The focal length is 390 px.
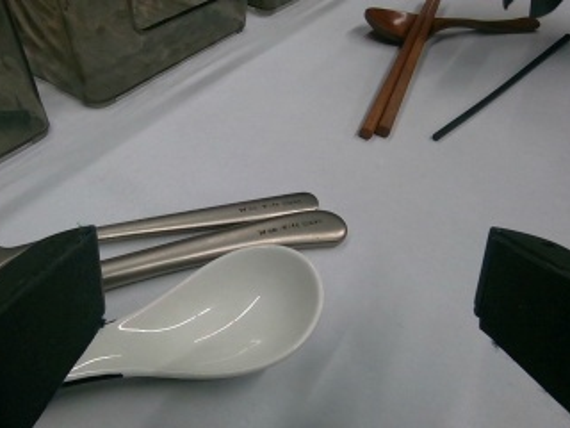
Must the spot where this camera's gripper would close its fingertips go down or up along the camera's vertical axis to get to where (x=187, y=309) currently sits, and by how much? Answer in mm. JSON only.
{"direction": "down", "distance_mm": 25}

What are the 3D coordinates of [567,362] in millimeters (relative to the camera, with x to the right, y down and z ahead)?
(47, 25, 67)

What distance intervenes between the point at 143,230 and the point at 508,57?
32.2cm

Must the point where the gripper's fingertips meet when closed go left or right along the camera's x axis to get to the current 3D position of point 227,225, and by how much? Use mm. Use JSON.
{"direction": "left", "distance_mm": 26}

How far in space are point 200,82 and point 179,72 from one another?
1.8 cm

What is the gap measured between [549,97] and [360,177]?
184mm

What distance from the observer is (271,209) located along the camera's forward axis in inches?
6.88

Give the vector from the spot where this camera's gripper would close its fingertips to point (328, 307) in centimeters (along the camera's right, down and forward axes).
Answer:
(1.6, 2.9, 3.7)

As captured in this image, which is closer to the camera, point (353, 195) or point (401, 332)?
point (401, 332)

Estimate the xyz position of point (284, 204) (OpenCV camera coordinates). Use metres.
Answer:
(-0.001, -0.004, 0.178)

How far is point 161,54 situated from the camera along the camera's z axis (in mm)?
228

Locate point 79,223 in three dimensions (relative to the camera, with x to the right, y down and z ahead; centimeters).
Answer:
(-8.7, 0.4, 15.7)

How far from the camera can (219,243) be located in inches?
6.14

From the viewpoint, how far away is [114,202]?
0.551ft

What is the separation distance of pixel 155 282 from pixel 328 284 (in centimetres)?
6.8

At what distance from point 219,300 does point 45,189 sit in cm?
10.0

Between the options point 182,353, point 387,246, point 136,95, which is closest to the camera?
point 182,353

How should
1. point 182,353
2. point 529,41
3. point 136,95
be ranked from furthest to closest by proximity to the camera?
point 529,41, point 136,95, point 182,353

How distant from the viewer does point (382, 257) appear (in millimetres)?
171

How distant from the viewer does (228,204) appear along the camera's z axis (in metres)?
0.174

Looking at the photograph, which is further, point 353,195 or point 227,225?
point 353,195

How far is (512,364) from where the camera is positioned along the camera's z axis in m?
0.148

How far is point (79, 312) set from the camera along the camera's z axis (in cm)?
7.3

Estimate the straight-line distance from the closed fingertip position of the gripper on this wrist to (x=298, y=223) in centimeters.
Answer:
5.6

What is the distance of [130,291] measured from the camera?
0.140m

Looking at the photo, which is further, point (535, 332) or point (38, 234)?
point (38, 234)

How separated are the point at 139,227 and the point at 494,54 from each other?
316 mm
